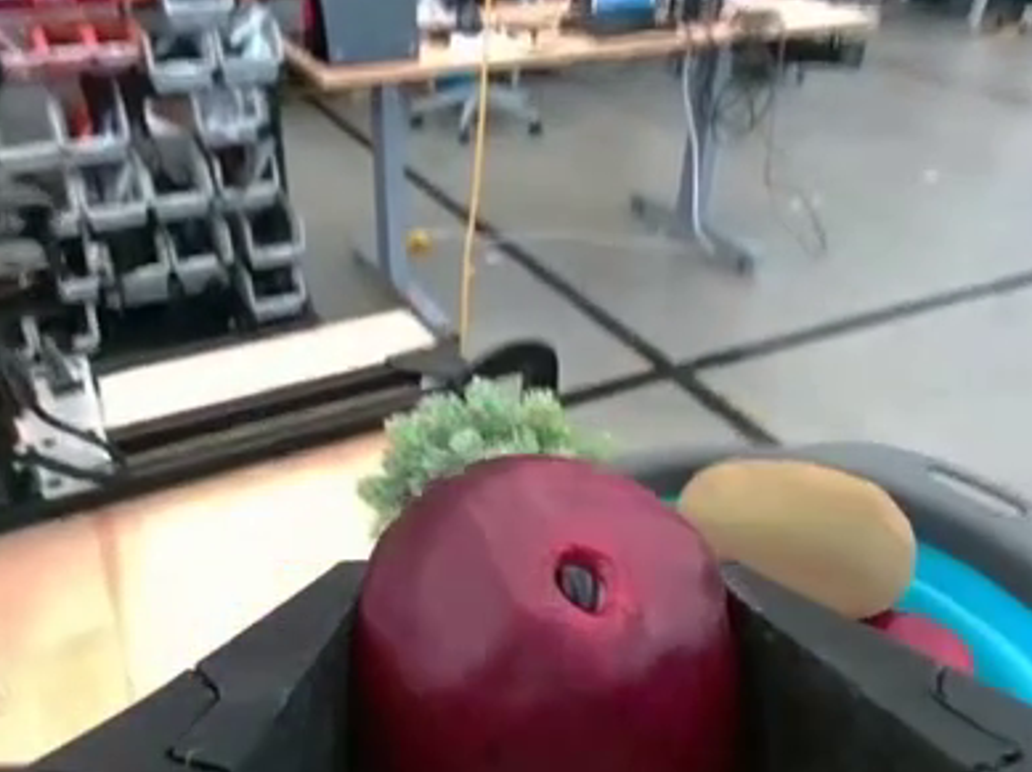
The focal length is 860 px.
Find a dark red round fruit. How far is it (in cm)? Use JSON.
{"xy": [545, 664], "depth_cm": 8.0}
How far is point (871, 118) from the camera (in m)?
4.387
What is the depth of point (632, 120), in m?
4.372
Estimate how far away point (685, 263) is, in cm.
297.6
